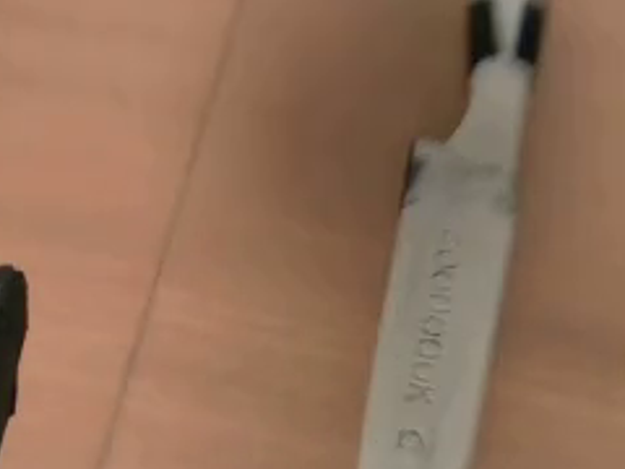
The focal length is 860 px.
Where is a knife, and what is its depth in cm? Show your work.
Location: (454, 248)
Endpoints: (401, 216), (512, 235)
Apparent size = sqrt((512 - 401)^2 + (235 - 216)^2) = 113 px
Actual size: about 4.1 cm
Distance from the camera = focal length * actual size / apparent size = 860 * 4.1 / 113 = 31.2 cm
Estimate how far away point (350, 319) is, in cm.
31.4
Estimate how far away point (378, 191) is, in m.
0.326
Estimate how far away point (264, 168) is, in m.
0.334
